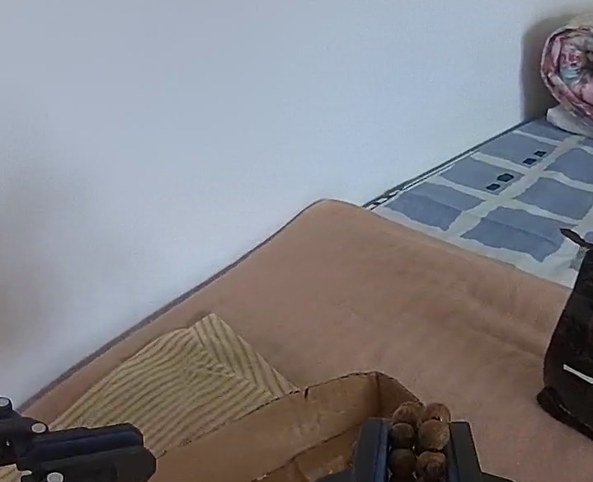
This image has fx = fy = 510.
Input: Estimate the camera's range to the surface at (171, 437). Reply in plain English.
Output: In this image, the depth of the surface at (171, 437) is roughly 40.9 cm.
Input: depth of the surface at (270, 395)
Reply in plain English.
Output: The range from the camera to the surface at (270, 395) is 44.1 cm.
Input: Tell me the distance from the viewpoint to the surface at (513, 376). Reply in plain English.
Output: The depth of the surface at (513, 376) is 42.6 cm.
